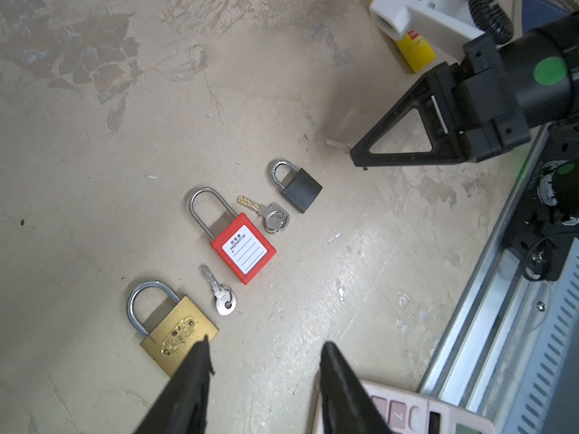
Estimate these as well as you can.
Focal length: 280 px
Point (183, 285) — depth in millimeters? Number only. -> 244
Is the red padlock at (244, 250) nearer to the point the photo was taken from than point (308, 169)? Reply YES or NO. -> YES
closer to camera: point (512, 73) or point (100, 306)? -> point (512, 73)
How far does the camera sit from point (10, 311) in millimeters? Number only. -> 206
Camera distance of point (427, 132) in millimeters? Number only. -> 218
What's the camera depth reading for point (545, 58) in millimeters? Number only. -> 181
